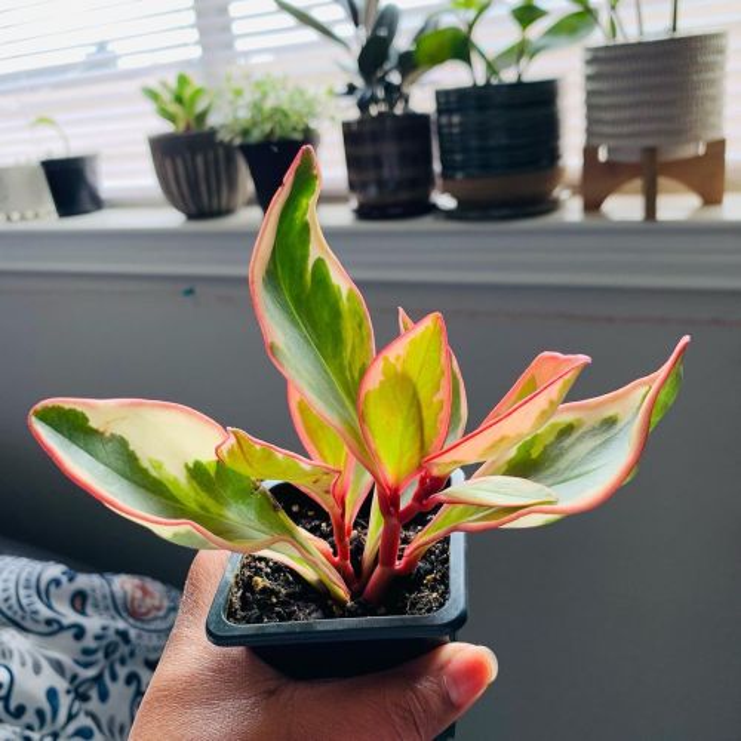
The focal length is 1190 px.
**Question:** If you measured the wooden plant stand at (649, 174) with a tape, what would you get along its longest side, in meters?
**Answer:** 0.16m

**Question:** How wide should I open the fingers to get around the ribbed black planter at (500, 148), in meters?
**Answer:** 0.13m

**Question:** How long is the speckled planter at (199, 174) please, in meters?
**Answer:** 0.15m

